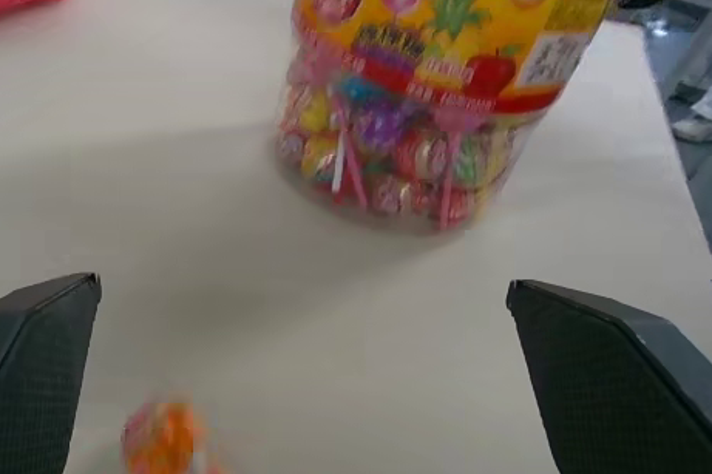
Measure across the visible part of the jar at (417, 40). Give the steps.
Physical size ≈ 11.3 cm
Endpoints: (292, 23), (579, 63)
Apparent size = sqrt((579 - 292)^2 + (63 - 23)^2) = 290 px
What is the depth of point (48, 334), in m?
0.078
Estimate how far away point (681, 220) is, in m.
0.353
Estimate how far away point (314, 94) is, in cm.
25.9
